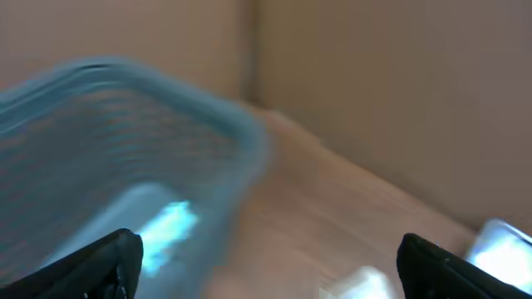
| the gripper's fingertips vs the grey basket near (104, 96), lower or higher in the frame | lower |
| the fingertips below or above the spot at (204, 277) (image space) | above |
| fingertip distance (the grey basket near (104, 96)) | 36.9 centimetres |
